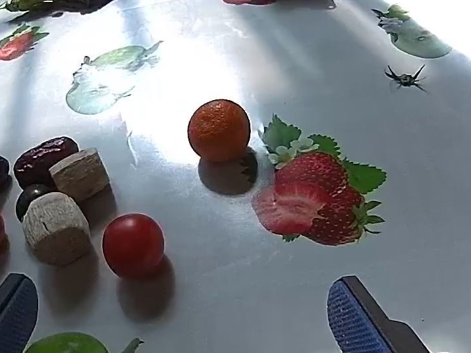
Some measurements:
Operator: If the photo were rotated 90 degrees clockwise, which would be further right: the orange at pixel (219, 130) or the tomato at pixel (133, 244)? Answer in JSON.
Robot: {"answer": "the orange"}
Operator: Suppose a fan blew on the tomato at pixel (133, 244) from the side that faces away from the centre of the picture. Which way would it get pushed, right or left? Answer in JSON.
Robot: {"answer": "right"}
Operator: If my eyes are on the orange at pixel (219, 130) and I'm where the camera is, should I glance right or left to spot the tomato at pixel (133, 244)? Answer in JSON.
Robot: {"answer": "left"}
